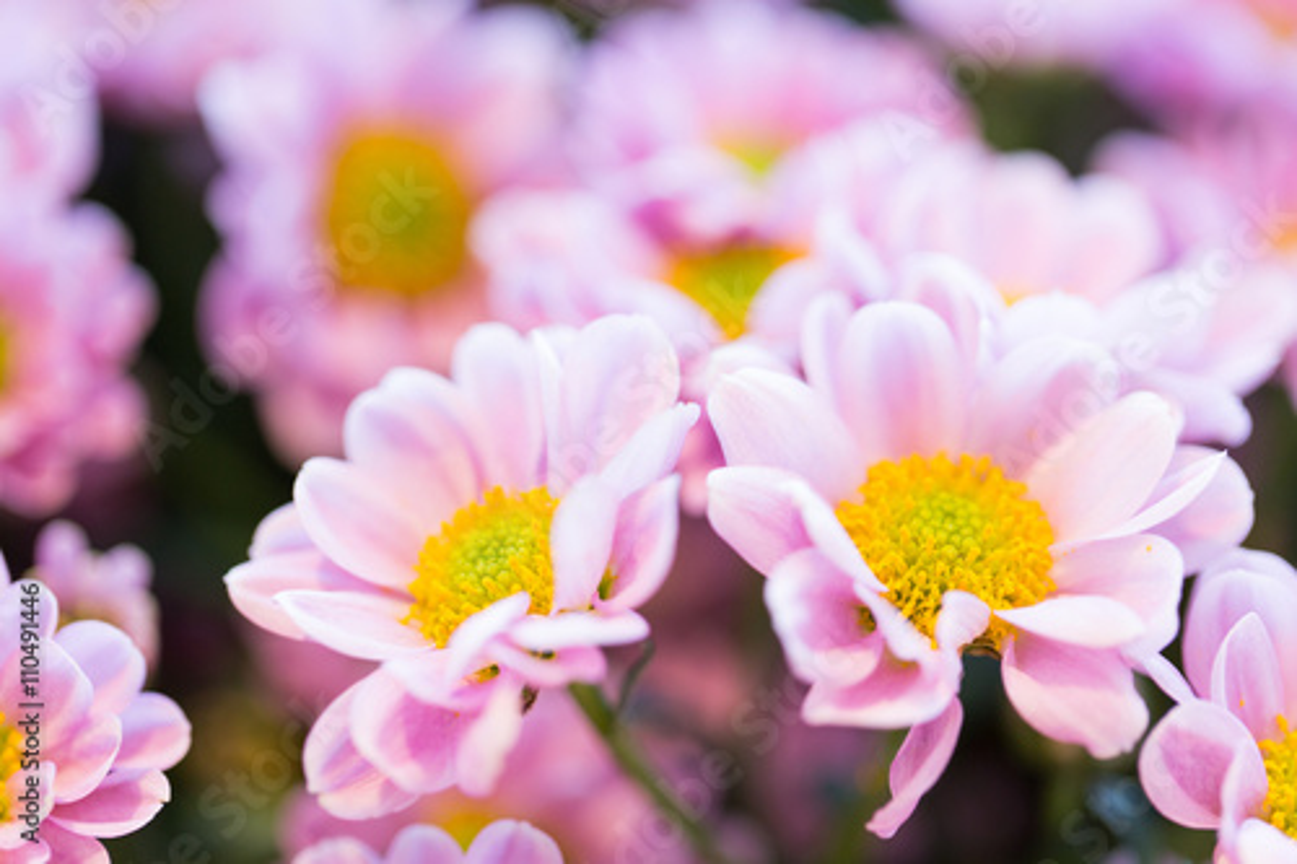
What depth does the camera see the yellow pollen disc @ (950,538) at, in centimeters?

21.0

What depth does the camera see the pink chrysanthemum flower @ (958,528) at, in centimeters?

21.0

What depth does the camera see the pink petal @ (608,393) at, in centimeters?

20.7

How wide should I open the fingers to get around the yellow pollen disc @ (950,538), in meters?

0.020

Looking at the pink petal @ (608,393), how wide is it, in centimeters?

0.9

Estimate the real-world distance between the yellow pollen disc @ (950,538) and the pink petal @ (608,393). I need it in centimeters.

3.2

